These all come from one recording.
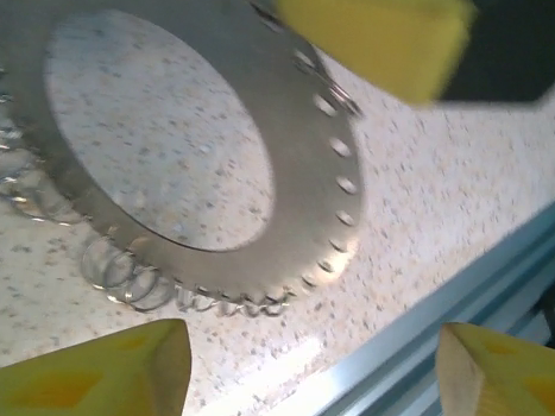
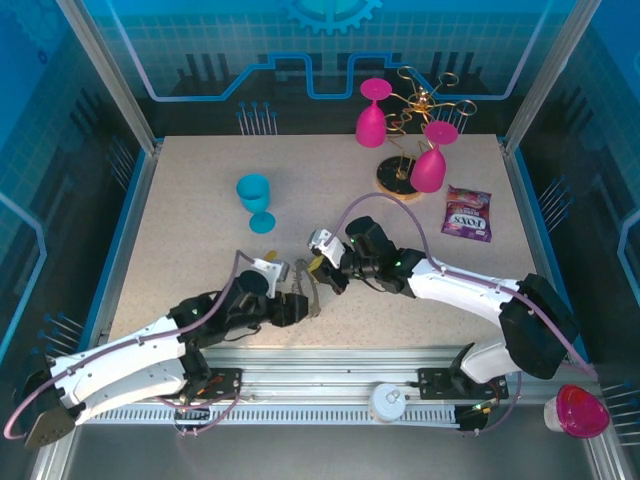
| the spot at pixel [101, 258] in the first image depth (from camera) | 19.9 cm |
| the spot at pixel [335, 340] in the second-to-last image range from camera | 24.9 cm |
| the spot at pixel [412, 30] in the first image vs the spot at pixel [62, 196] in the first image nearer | The spot at pixel [412, 30] in the first image |
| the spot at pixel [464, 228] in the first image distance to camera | 31.5 cm |
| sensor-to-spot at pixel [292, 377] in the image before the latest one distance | 23.4 cm |
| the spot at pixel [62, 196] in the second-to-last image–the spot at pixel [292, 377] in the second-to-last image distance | 13.6 cm |
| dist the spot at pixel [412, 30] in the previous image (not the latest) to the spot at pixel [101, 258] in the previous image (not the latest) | 16.6 cm |
